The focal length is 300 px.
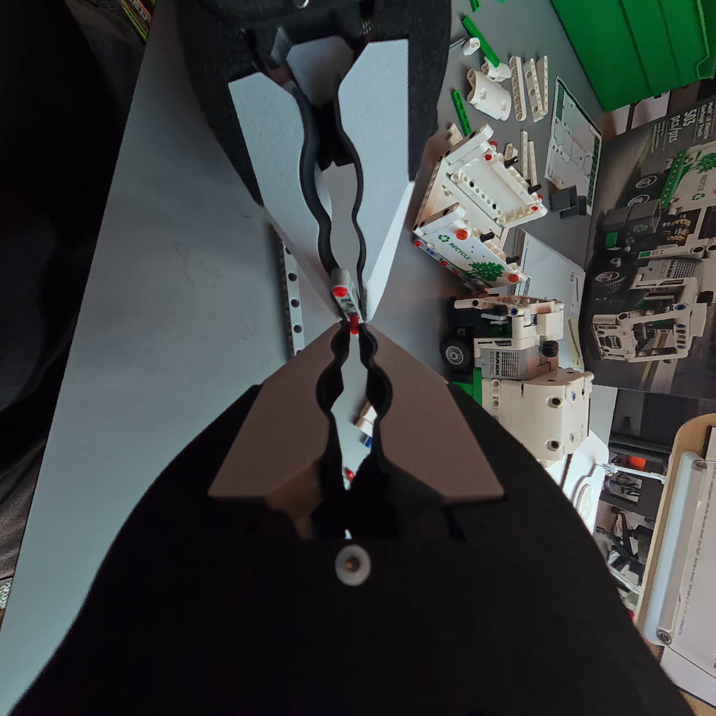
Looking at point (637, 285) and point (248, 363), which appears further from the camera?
point (637, 285)

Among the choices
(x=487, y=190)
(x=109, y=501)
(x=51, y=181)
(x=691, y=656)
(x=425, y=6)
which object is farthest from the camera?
(x=691, y=656)

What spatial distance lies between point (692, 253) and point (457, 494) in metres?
0.496

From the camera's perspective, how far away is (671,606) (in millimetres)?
327

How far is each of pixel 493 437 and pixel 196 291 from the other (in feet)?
0.528

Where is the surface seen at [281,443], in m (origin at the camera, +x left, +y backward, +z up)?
(0.019, -0.076, -0.021)

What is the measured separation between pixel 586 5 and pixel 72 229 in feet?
1.738

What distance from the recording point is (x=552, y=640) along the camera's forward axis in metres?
0.042

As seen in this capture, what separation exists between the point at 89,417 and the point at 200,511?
126 millimetres

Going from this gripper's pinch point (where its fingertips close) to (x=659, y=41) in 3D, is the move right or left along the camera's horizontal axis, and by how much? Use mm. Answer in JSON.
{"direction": "right", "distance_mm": 338}

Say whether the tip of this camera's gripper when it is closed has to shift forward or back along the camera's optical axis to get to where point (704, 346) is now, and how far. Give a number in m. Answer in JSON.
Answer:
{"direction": "forward", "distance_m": 0.187}

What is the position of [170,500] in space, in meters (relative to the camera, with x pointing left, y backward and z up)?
(0.039, -0.063, -0.030)

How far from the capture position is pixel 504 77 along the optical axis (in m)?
0.289

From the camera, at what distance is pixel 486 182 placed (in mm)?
253

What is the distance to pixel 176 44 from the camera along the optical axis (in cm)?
15.0

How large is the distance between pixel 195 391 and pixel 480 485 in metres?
0.156

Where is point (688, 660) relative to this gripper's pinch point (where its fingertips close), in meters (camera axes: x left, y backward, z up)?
(-0.351, -0.166, -0.336)

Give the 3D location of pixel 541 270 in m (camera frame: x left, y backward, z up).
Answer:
(-0.221, -0.362, 0.105)

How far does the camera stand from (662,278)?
37.3cm

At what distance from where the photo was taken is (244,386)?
18.2 centimetres

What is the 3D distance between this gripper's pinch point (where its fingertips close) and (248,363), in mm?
75

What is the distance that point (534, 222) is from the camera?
1.157 ft

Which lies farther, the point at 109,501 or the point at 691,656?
the point at 691,656

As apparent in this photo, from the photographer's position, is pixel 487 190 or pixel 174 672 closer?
pixel 174 672

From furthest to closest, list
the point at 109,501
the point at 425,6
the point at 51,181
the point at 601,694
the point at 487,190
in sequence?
the point at 487,190 → the point at 109,501 → the point at 51,181 → the point at 425,6 → the point at 601,694

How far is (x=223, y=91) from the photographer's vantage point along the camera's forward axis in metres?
0.110

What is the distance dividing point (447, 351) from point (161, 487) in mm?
243
